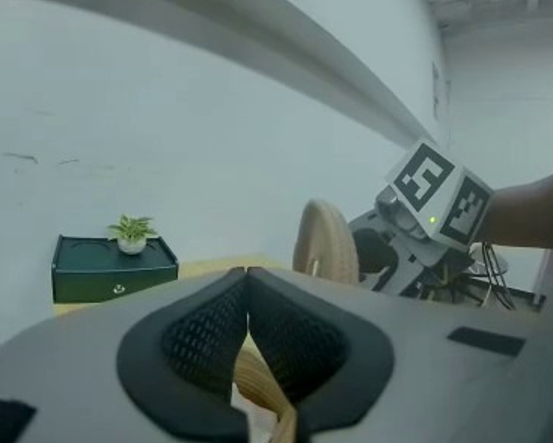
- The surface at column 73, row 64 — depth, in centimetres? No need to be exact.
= 27
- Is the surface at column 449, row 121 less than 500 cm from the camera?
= yes
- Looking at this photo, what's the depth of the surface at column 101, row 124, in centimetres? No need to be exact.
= 36
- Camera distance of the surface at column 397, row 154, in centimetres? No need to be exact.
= 169
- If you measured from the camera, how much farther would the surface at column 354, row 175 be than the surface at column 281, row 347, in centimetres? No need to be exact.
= 112
